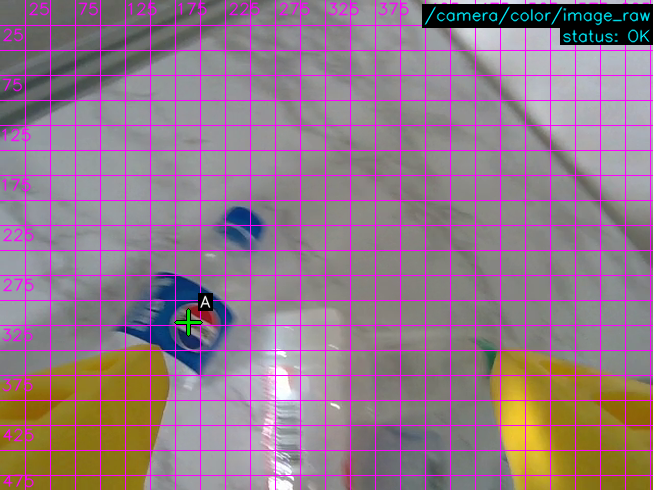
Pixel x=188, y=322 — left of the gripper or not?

yes

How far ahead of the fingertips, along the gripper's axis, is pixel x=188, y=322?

~100 millimeters

